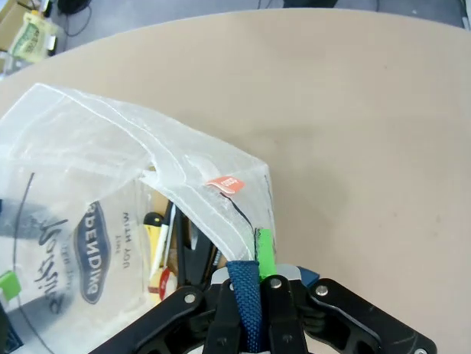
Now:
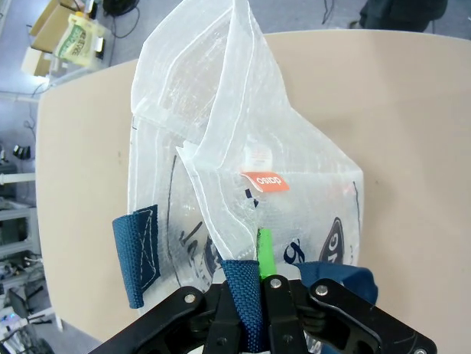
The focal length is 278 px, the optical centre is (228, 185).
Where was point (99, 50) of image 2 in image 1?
[51, 48]
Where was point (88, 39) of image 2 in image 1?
[41, 37]
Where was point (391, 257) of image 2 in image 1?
[302, 216]
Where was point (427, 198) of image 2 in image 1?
[335, 157]
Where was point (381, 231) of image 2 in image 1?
[289, 189]
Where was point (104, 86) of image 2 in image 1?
[46, 74]
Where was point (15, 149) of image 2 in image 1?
out of view
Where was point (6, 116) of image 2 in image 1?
out of view
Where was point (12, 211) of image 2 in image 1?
out of view
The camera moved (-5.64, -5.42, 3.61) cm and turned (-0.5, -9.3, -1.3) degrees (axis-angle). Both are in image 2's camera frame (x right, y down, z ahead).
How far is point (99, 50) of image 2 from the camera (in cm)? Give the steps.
Match in image 1: (51, 48)
Lens distortion: too large to triangulate
Depth by eye ~ 142.7 cm
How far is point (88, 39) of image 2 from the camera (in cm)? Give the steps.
Match in image 1: (41, 37)
Lens distortion: too large to triangulate
Depth by eye ~ 133.1 cm
